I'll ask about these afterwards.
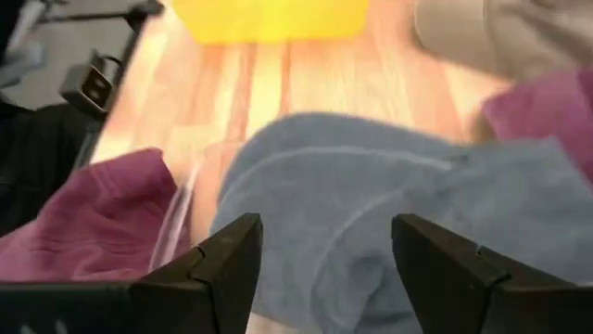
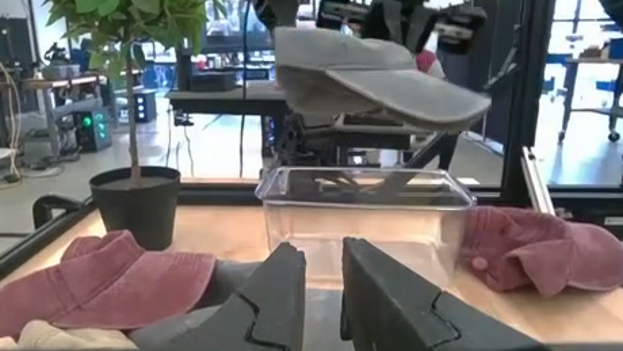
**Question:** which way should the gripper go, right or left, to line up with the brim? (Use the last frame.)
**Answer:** Left.

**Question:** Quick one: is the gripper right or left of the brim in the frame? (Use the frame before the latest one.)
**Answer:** Left.

